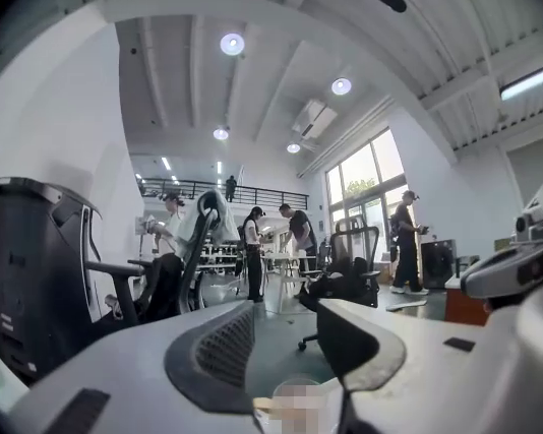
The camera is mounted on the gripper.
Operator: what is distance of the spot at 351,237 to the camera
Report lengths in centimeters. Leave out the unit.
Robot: 134.1
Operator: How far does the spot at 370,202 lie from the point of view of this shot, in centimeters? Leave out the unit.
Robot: 416.1
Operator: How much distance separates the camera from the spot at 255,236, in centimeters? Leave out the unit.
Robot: 252.8
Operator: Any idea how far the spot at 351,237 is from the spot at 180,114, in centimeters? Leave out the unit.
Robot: 687.9
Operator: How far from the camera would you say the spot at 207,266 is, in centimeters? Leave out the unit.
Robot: 528.5
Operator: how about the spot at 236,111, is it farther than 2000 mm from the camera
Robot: yes
